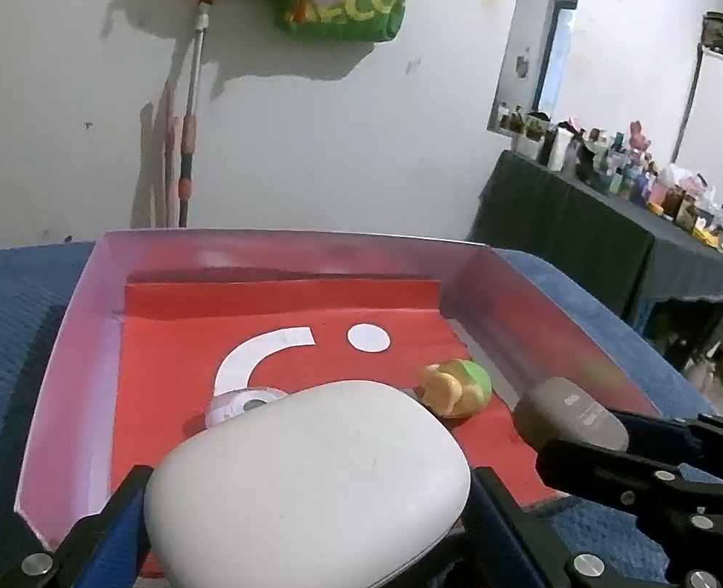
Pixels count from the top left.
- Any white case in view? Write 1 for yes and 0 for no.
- 1
